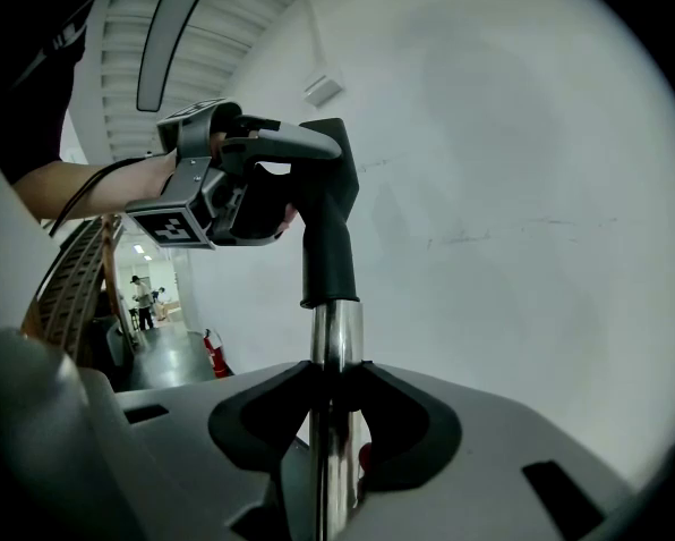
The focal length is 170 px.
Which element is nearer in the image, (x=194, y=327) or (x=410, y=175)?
(x=410, y=175)

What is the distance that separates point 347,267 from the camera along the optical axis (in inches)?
4.44

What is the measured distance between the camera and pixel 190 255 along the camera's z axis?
1715 millimetres

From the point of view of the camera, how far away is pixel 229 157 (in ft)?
0.394

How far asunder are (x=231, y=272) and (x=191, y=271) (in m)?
1.526

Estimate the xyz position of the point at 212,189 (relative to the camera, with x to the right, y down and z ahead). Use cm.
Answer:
(-9.4, -6.1, 10.5)

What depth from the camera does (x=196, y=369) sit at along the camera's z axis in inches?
62.57

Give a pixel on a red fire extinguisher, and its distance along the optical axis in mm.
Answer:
[213, 351], 1116 mm

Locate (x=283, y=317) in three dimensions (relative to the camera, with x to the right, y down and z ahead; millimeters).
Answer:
(-165, 143, 502)

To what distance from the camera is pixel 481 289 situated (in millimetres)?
195

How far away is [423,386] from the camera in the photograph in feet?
0.217

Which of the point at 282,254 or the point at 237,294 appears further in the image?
the point at 237,294

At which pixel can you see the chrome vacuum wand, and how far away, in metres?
(335, 356), 0.097 metres

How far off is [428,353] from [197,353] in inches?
109.05

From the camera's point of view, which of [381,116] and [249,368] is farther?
[249,368]

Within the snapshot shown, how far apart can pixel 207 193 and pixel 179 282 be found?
3355mm

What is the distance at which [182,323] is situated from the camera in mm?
2346

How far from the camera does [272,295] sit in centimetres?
53.0

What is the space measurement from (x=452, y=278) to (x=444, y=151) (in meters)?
0.190
